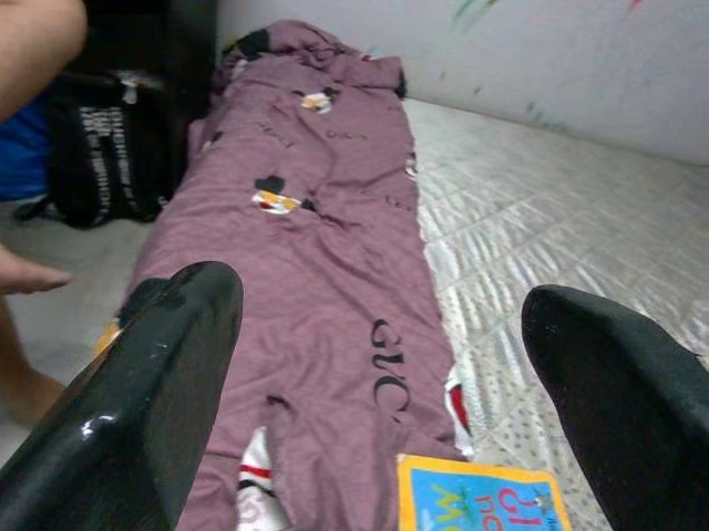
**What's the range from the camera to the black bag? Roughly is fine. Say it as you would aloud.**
One hundred six centimetres

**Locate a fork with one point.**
No fork in view

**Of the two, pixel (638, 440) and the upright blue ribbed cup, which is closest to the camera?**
Not in view

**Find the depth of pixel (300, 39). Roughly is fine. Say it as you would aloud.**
One hundred twenty centimetres

